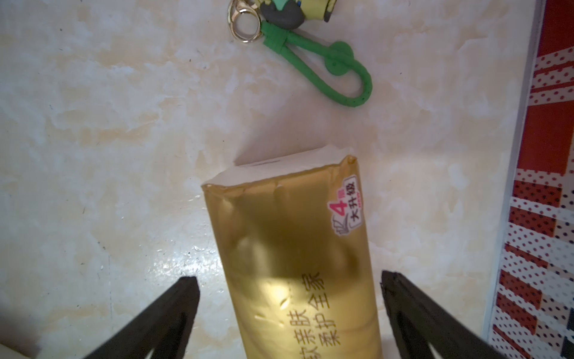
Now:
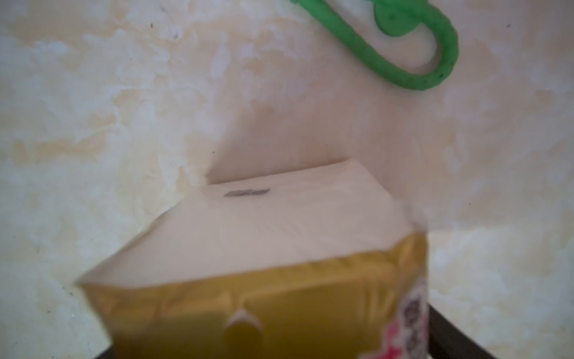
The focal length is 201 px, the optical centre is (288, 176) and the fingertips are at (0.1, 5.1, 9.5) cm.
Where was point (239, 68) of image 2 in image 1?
[243, 89]
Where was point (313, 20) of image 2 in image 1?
[289, 64]
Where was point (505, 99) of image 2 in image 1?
[404, 114]
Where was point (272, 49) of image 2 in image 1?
[264, 78]
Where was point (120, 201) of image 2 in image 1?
[154, 174]
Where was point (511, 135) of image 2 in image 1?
[410, 136]
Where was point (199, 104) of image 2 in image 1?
[216, 109]
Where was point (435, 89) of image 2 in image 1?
[361, 106]
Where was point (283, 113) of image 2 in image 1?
[270, 117]
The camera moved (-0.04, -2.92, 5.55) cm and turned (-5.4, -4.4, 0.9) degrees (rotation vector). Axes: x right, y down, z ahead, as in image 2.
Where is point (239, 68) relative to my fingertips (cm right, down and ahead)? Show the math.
In image 1: (243, 89)
Lens distortion: small
Without the rotation = (243, 89) rotated by (5.4, 4.4, -0.9) degrees = (256, 68)
Parallax in x = 256 - 239 = 17 px
Pixels from centre = 256 - 288 = -32 px
Depth = (focal length · move right - pixels from centre · move ahead) / parallax = (201 · (-0.04) - (-32) · 5.55) / 17 = (-8.04 - (-177.6)) / 17 = 169.56 / 17 = 10.0 cm
Right of the camera ≈ -2.4 cm
Down from the camera ≈ -5.0 cm
Offset = (right, down, depth) - fingertips = (-2.4, -5.0, 10.0) - (0.1, 5.1, 9.5) = (-2.5, -10.1, 0.5) cm
If I closed now, would that point be between the fingertips? no
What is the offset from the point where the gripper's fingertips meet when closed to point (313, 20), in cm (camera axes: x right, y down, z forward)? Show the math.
In image 1: (289, 64)
Lens distortion: small, but non-square pixels can throw off triangulation
Depth ≈ 9.3 cm
Right of the camera ≈ 1.1 cm
Down from the camera ≈ -6.7 cm
Offset = (right, down, depth) - fingertips = (1.1, -6.7, 9.3) - (0.1, 5.1, 9.5) = (1.0, -11.8, -0.2) cm
If I closed now, would that point be between the fingertips? no
